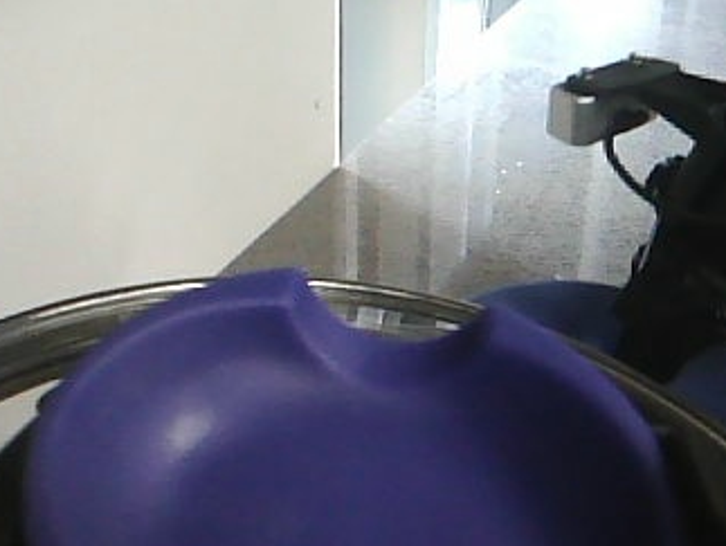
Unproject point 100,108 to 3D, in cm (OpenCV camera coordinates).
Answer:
(-13.7, -8.5, 57.1)

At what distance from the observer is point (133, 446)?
0.096 m

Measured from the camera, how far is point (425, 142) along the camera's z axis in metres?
0.921

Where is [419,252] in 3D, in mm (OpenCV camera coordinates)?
(39, -14, 762)

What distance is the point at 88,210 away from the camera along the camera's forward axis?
585 mm

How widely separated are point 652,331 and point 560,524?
0.448 metres

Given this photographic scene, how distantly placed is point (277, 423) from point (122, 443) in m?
0.014

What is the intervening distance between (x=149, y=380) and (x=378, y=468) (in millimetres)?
22

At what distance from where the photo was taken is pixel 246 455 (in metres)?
0.100

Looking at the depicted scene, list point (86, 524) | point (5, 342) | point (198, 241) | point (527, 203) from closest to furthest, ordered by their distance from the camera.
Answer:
point (86, 524) < point (5, 342) < point (198, 241) < point (527, 203)

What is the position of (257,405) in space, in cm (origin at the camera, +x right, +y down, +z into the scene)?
(-1.0, 1.2, 10.3)

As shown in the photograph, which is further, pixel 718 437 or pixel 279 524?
pixel 718 437

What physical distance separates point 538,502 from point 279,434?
24 mm

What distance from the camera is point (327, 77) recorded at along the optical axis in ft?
2.714

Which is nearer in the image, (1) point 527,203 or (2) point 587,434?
(2) point 587,434

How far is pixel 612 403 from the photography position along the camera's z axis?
0.331 feet

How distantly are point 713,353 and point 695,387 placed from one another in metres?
0.019

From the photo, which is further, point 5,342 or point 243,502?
point 5,342

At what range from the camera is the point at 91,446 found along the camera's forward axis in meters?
0.093

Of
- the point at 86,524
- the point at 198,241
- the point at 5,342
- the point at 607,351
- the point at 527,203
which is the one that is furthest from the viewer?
the point at 527,203

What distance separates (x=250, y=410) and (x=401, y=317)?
0.092 m

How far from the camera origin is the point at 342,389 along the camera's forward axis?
0.105 meters

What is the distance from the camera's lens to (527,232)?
0.790 m
